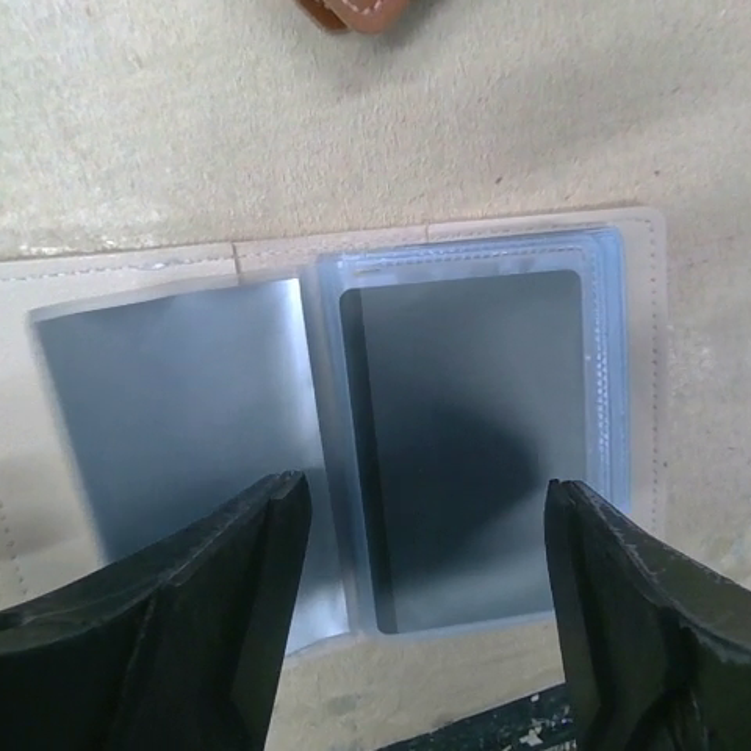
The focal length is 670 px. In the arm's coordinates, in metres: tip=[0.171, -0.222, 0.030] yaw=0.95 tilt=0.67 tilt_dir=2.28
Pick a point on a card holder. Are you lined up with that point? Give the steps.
Card holder: pixel (429, 352)
Going straight down, the gripper lands at: (417, 475)
Gap right in the image ≈ 0.002 m
Gap up in the image ≈ 0.030 m
Image right, in the arm's axes = (cos(yaw), sin(yaw)) = (cos(0.95), sin(0.95)) = (0.582, 0.813)
Image up, in the arm's axes = (-sin(yaw), cos(yaw)) = (-0.813, 0.582)
Move = gap right × image right + gap up × image up = 0.002 × (0.582, 0.813) + 0.030 × (-0.813, 0.582) = (-0.023, 0.019) m
Goal = tip + move = (0.171, -0.222) + (-0.023, 0.019) = (0.148, -0.203) m
Length of the move = √((-0.023)² + 0.019²) = 0.030 m
Lined up (within 0.02 m)? 0.030 ≥ 0.02, so no
